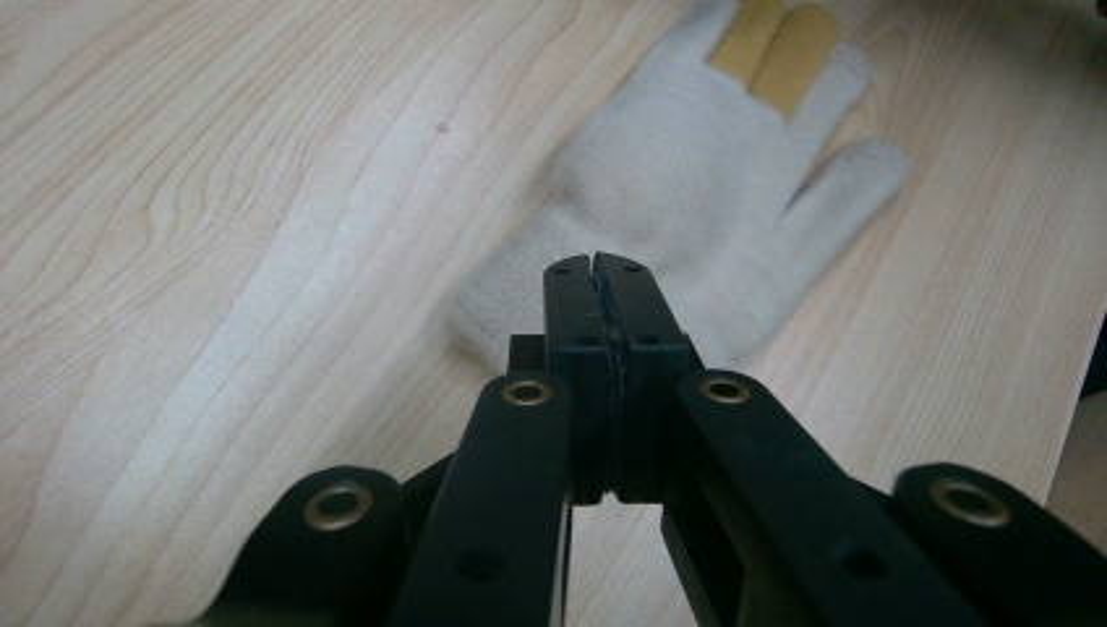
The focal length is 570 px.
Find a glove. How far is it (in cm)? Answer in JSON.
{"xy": [685, 192], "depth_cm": 17.4}
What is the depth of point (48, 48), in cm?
18.3
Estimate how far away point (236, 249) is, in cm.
17.0
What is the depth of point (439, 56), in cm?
20.3
